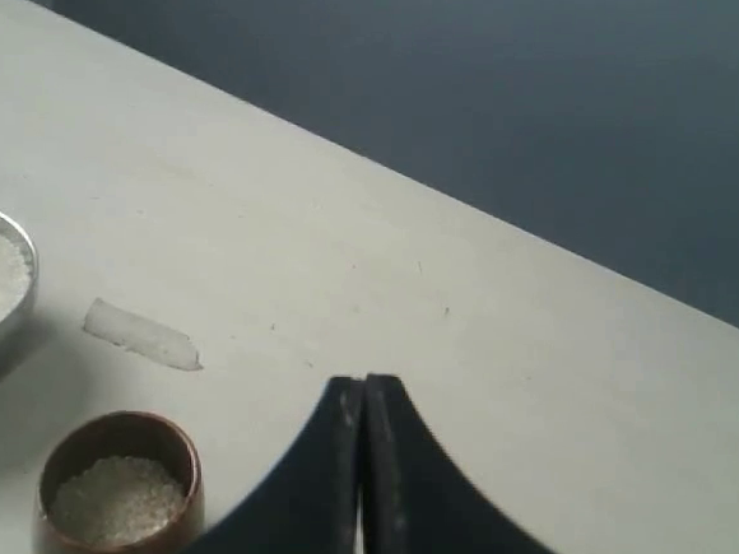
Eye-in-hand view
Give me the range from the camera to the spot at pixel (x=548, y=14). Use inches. approximately 31 inches
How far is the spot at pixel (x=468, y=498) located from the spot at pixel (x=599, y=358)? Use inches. approximately 20 inches
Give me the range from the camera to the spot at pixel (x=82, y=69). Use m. approximately 0.67 metres
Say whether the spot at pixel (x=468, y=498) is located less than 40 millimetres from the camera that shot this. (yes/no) no
